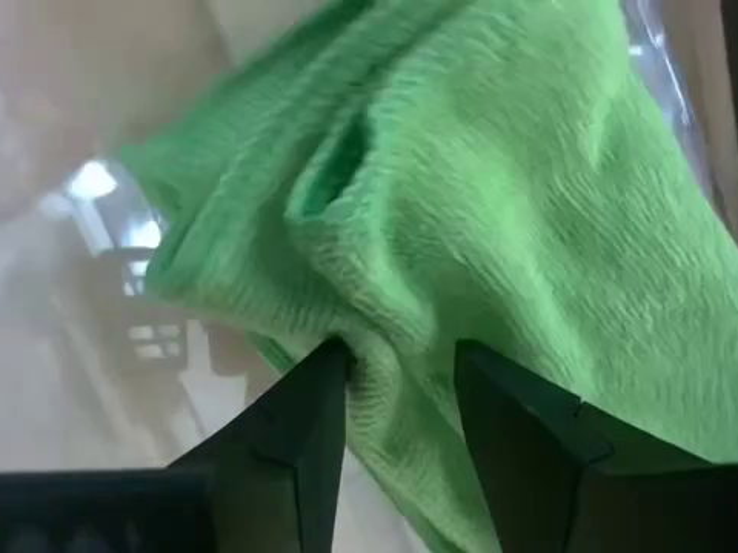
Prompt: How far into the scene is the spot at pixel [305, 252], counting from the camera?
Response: 3.8 inches

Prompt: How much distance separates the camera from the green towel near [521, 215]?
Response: 4.2 inches

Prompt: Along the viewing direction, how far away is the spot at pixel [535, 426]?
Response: 2.8 inches

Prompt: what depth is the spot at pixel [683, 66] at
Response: 5.5 inches

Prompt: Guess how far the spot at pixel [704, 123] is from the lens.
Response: 5.7 inches

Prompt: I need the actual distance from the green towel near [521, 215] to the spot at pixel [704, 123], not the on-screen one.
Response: 3.2 inches

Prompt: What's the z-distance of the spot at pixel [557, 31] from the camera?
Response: 3.9 inches

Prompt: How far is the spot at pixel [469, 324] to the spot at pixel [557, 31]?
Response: 2.4 inches

